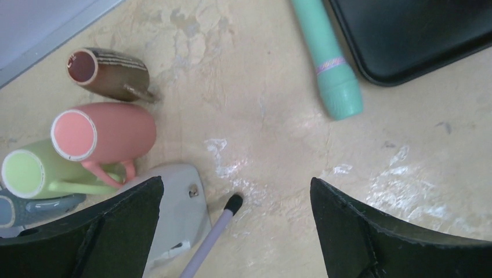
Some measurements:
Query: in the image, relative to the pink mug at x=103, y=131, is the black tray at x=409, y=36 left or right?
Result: Right
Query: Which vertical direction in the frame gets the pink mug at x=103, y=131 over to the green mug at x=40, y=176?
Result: Down
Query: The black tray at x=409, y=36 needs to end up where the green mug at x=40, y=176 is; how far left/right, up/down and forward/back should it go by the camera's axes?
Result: Left by 43.6 cm, down by 17.0 cm, back by 2.7 cm
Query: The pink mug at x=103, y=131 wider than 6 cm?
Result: Yes
